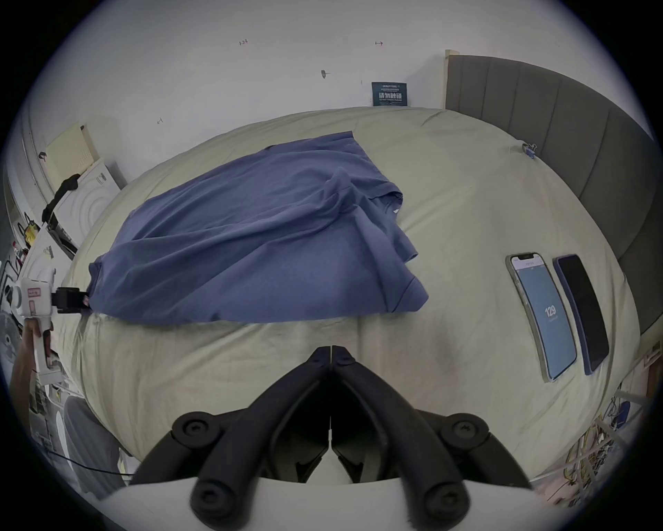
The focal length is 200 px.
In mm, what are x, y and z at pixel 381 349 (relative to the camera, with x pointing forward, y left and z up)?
(136, -38, -63)

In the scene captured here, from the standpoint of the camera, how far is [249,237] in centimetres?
19.5

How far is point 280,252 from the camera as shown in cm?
18.6

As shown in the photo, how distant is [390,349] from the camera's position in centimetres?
13.5

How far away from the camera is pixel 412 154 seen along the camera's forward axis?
295 mm

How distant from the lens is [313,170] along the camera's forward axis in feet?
0.882

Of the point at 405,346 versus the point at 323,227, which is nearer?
the point at 405,346

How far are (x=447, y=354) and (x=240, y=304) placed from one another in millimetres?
177

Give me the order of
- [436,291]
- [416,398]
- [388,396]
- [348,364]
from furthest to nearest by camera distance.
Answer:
[436,291] → [416,398] → [348,364] → [388,396]

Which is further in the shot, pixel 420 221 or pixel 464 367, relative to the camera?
pixel 420 221

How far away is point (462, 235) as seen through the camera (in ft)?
0.610

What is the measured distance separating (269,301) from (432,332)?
137 mm

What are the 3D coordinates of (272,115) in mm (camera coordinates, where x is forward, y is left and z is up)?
(775, 297, 759)

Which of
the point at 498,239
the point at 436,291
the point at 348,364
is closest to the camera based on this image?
the point at 348,364

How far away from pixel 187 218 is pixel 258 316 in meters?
0.246

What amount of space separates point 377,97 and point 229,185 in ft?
2.940

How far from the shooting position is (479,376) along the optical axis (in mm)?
109

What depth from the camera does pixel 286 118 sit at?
0.629m

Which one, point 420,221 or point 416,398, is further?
point 420,221

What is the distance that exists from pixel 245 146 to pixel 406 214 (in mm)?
495

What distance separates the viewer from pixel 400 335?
5.50 inches

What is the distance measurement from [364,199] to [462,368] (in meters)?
0.191

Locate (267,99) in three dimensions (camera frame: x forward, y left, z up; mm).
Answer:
(702, 319, 819)
